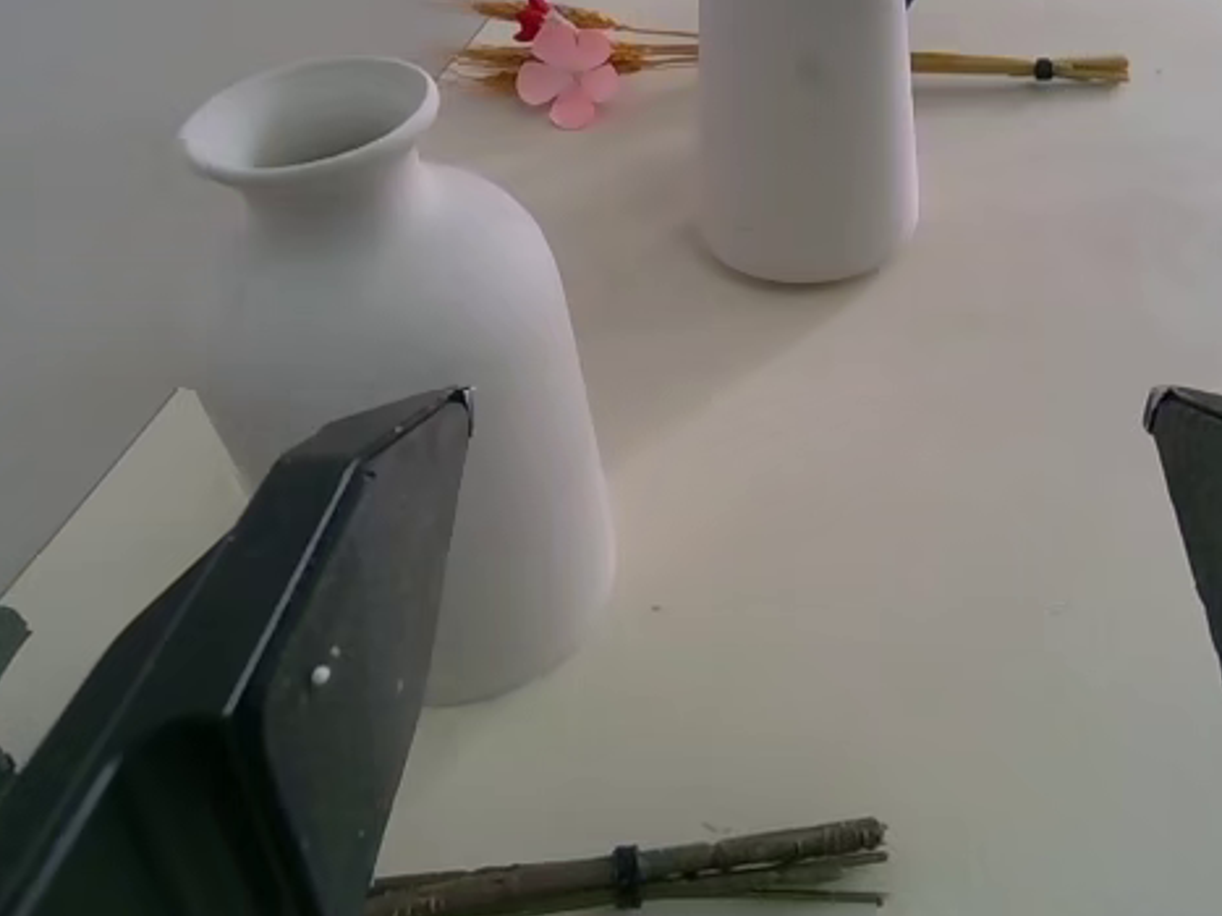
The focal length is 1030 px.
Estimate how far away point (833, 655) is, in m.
0.254
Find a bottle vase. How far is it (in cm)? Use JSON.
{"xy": [516, 427], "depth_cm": 22.4}
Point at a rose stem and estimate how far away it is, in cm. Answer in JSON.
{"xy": [629, 872], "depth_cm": 21.0}
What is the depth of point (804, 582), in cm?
27.1
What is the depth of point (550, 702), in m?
0.252
